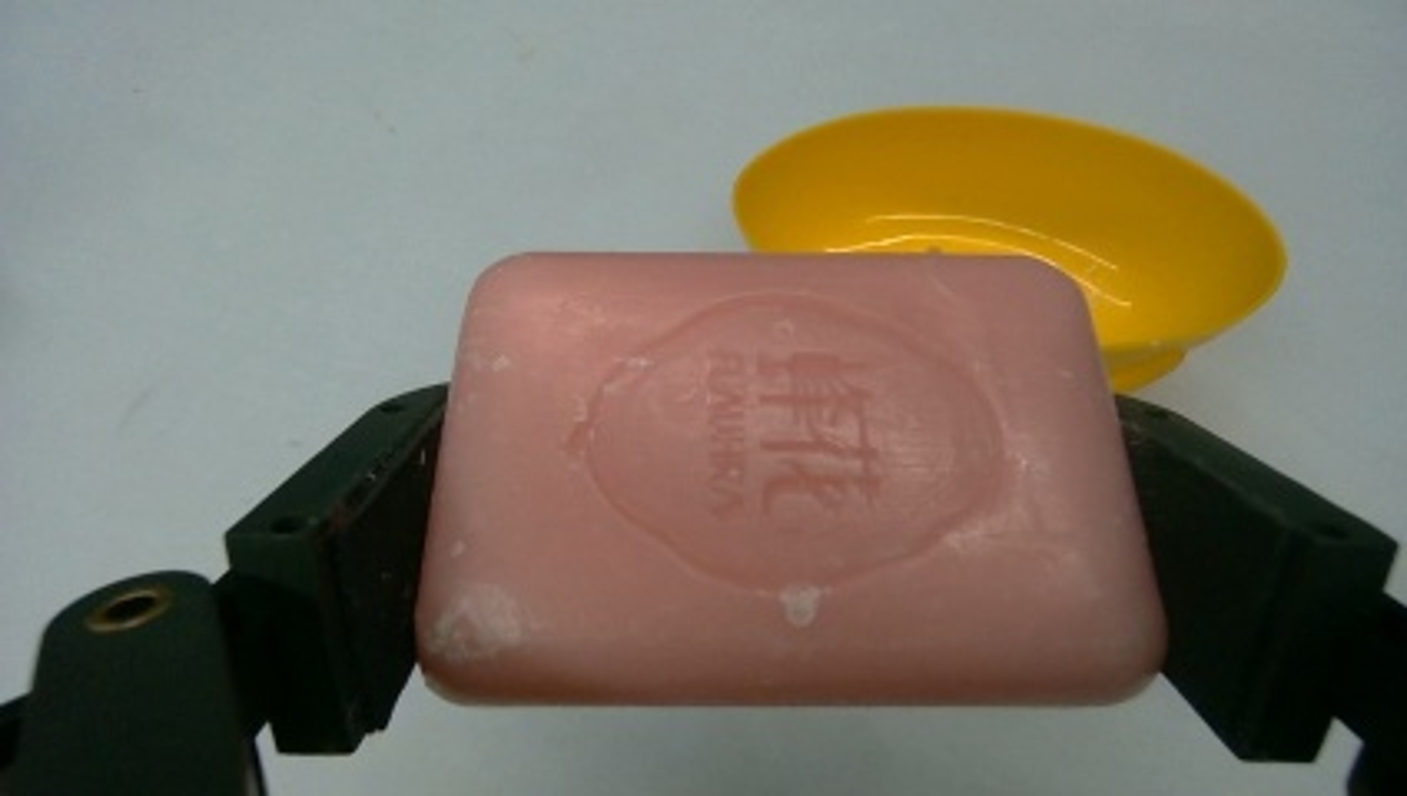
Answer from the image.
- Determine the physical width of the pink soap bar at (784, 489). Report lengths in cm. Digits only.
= 5.1
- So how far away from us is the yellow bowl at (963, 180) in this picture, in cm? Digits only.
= 20.3
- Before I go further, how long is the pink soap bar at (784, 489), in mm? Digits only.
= 75
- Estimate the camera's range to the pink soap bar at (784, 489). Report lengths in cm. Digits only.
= 7.5
